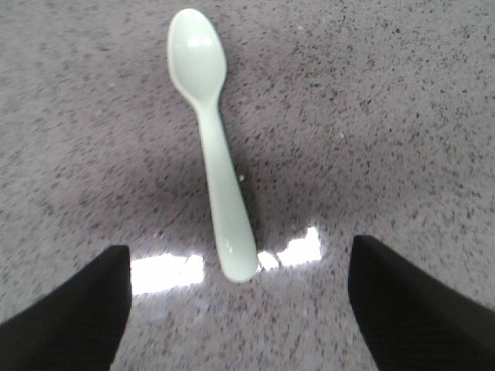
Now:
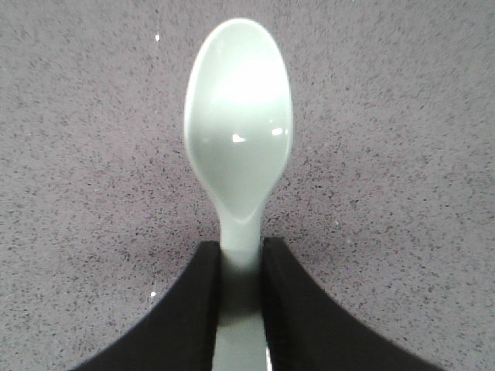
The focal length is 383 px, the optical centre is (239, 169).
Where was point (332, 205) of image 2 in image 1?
[334, 110]
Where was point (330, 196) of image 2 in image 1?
[332, 98]
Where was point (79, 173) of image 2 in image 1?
out of view
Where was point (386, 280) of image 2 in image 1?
[409, 206]
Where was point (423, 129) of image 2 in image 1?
out of view
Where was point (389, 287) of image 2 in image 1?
[413, 215]
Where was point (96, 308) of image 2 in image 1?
[20, 276]
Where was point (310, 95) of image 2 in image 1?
out of view
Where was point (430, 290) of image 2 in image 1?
[467, 214]
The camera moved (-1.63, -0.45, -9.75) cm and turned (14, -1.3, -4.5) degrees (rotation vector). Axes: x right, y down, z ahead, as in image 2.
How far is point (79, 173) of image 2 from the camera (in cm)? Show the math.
In image 1: out of view, so can't triangulate
Depth ≈ 33.4 cm
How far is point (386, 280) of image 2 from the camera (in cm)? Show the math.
In image 1: (409, 206)
Lens distortion: small
Without the rotation = (409, 206) rotated by (-14, 1.3, 4.5) degrees = (423, 321)
Disparity in y = 321 - 280 = 41 px
Pixels from centre = 321 - 169 = 152 px
Depth = (focal length * move down - pixels from centre * move ahead) / disparity = (383 * (-0.45) - 152 * (-9.75)) / 41 = (-172.35 - (-1482)) / 41 = 1309.65 / 41 = 31.9 cm
